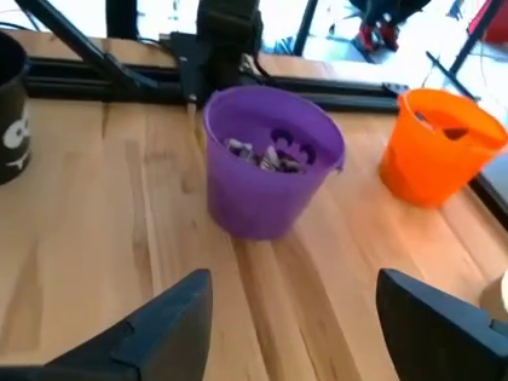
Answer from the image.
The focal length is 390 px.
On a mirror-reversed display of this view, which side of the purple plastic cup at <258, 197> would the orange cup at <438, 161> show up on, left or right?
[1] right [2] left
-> [2]
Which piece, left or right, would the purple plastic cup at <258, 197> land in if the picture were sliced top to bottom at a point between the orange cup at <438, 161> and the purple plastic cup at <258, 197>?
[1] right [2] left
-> [2]
